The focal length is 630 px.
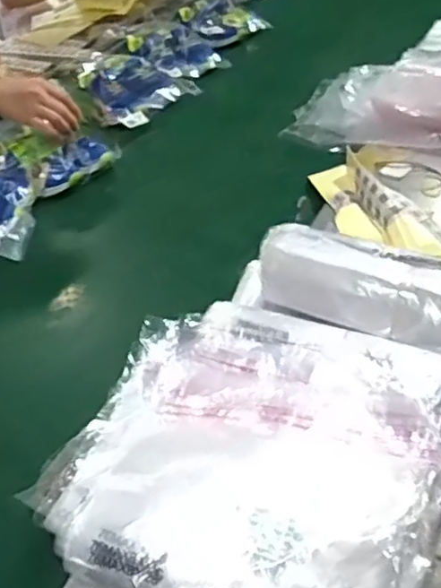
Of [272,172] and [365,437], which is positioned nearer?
[365,437]

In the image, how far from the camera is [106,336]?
37.52 inches

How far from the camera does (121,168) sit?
1136mm

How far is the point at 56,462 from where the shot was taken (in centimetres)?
62.7

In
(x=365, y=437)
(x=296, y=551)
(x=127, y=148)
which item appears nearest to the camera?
(x=296, y=551)

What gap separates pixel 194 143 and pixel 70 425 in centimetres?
55.7

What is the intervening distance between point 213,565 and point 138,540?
2.60 inches

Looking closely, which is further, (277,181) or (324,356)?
(277,181)

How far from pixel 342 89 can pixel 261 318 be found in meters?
0.675

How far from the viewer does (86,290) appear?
0.954 m

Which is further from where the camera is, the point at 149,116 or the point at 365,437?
the point at 149,116

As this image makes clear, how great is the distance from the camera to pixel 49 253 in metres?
0.980

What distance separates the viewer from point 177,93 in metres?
1.235

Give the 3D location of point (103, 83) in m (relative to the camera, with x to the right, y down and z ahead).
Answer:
(-0.230, -0.413, 1.239)

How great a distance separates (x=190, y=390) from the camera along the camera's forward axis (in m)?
0.652

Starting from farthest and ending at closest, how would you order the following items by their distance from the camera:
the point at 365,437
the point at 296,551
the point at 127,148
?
the point at 127,148, the point at 365,437, the point at 296,551

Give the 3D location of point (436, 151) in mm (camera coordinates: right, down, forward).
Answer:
(349, -230, 1024)

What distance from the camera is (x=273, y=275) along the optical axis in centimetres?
71.8

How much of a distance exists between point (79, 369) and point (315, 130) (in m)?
0.593

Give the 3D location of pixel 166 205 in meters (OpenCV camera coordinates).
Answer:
(-0.091, -0.148, 1.056)

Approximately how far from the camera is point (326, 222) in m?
0.924

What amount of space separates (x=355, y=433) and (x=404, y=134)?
25.67 inches

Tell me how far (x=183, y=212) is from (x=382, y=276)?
45.9 centimetres
